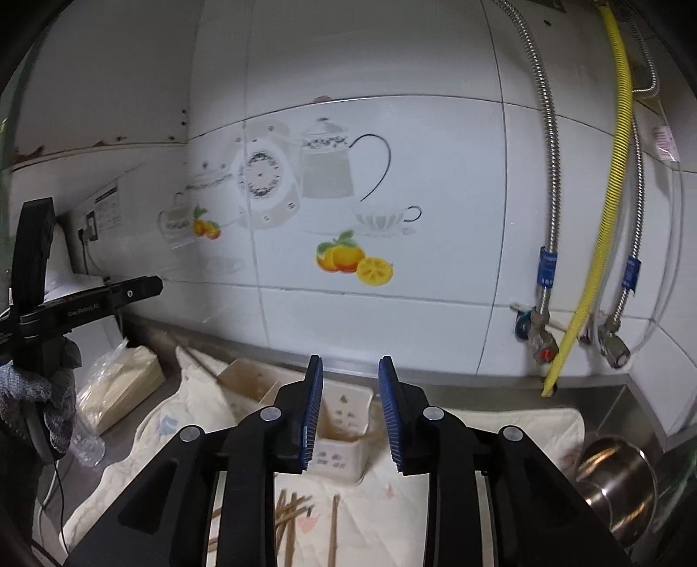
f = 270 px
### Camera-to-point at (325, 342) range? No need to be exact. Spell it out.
three hundred ninety-six millimetres

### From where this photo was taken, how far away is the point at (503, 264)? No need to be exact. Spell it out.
two hundred eighty millimetres

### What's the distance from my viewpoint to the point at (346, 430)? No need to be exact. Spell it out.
three hundred thirty millimetres

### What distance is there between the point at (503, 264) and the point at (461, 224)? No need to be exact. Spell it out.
seventy millimetres

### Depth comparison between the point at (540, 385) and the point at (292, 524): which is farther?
the point at (540, 385)

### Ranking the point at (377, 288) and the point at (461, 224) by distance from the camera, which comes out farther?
the point at (377, 288)

